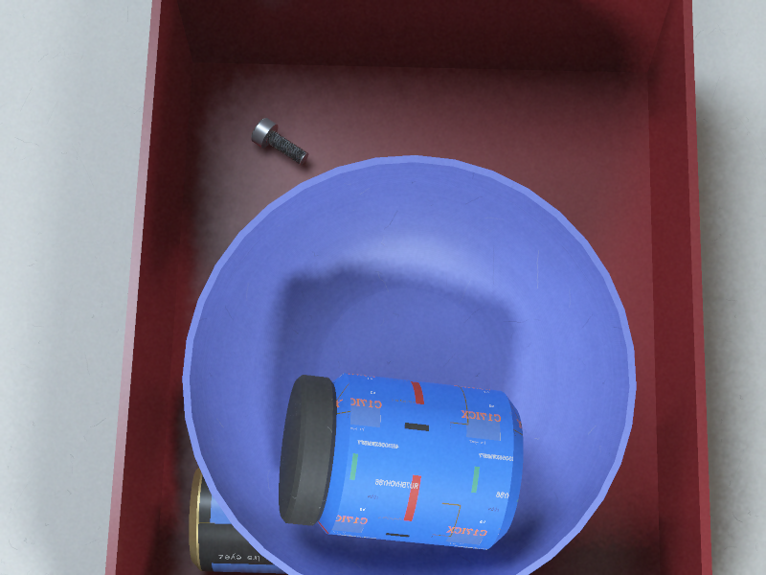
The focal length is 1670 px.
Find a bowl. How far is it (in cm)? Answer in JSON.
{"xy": [416, 312], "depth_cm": 76.5}
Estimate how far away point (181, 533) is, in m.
0.84
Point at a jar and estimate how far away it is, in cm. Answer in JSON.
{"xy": [400, 460], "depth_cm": 68.8}
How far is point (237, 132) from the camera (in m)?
0.91
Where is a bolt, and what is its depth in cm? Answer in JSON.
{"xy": [274, 139], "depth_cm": 89.6}
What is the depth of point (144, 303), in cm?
77.4
